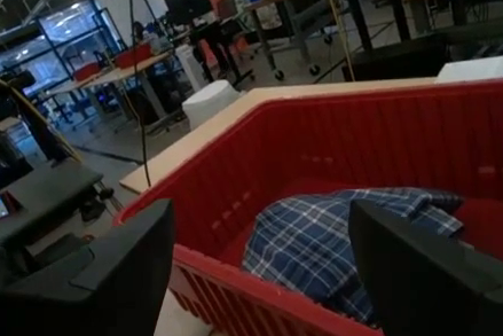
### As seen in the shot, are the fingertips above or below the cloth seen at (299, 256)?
above

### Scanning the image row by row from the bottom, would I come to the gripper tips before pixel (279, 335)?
no

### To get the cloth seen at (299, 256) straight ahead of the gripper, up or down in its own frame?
down

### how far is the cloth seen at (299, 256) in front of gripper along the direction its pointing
27.7 centimetres

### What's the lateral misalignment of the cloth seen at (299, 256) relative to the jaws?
right by 7.0 centimetres

